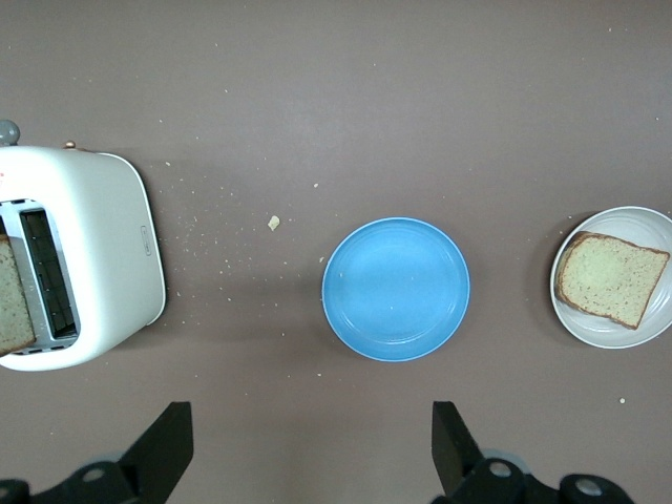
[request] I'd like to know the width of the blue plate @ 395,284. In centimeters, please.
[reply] Around 19.9 cm across.
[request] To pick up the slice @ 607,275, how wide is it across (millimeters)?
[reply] 135 mm wide.
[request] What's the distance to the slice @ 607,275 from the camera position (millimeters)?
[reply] 552 mm or so.
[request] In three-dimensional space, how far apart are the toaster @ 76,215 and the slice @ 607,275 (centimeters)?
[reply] Just about 64.4 cm.
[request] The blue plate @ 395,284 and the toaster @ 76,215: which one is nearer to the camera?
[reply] Closer: the toaster
